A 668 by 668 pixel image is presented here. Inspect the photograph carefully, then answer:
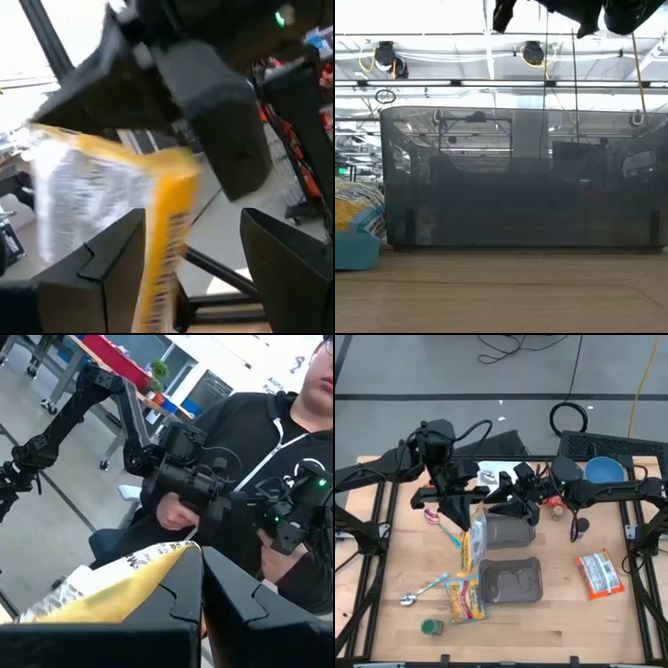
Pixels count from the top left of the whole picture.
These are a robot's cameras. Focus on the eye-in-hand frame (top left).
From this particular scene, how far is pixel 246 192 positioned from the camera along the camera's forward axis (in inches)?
4.33

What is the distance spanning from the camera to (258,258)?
0.091 meters

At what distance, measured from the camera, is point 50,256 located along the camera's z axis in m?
0.152

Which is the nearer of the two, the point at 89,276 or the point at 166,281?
the point at 89,276

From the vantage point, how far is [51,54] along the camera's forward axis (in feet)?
1.876

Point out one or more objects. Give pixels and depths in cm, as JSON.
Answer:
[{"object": "bag", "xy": [112, 200], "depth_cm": 13.1}]

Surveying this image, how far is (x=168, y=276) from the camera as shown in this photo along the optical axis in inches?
5.20

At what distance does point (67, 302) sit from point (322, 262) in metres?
0.053

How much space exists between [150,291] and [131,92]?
0.097m

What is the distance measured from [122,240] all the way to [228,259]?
2.604m

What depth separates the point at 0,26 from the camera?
9.625 feet

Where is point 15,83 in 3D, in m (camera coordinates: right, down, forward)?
(-1.610, -0.886, 3.163)

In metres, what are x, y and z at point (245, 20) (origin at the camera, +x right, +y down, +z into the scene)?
(0.036, -0.067, 0.137)

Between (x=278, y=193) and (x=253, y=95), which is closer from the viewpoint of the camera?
(x=253, y=95)

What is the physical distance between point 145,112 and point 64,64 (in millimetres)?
482

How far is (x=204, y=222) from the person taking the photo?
3.521 meters

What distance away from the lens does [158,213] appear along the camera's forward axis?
0.386 feet
